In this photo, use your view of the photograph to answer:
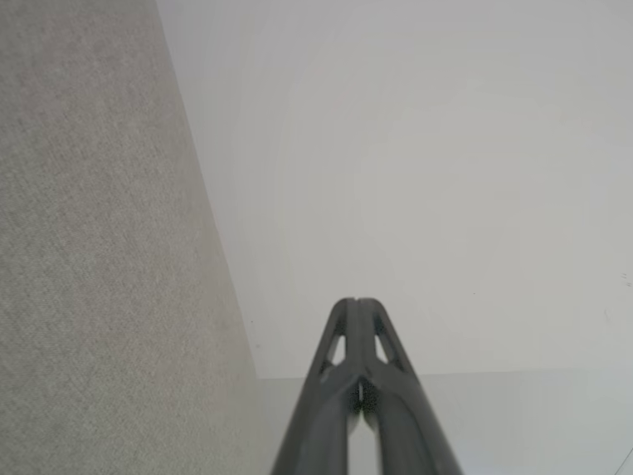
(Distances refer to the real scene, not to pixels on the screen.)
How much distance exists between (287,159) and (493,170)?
0.988 ft

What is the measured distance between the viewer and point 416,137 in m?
0.56

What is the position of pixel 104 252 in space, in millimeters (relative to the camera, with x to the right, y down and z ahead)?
(-119, 9, 243)

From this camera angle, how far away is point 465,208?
61.7 cm

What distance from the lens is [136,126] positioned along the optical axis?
11.40 inches

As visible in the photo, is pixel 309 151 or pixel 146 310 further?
pixel 309 151

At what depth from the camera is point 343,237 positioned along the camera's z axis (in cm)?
67.8

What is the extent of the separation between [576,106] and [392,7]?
0.27m

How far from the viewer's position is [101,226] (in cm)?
24.2

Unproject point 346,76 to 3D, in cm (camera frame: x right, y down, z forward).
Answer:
(3.9, -20.9, 52.9)

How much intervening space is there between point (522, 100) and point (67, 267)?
52.8cm

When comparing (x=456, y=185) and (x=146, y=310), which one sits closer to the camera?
(x=146, y=310)

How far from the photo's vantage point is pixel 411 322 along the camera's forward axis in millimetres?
779

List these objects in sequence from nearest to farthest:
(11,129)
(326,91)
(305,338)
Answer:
(11,129) < (326,91) < (305,338)

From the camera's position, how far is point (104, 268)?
242mm

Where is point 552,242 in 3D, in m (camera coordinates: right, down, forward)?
(0.387, 0.007, 0.631)

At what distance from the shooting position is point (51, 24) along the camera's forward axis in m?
0.21

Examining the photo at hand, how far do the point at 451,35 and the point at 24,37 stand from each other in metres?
0.44

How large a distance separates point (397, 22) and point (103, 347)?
1.503 ft

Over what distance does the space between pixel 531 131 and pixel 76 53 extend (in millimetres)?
519

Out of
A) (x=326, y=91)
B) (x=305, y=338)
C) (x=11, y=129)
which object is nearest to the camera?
(x=11, y=129)

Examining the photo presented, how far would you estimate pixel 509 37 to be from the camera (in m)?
0.47
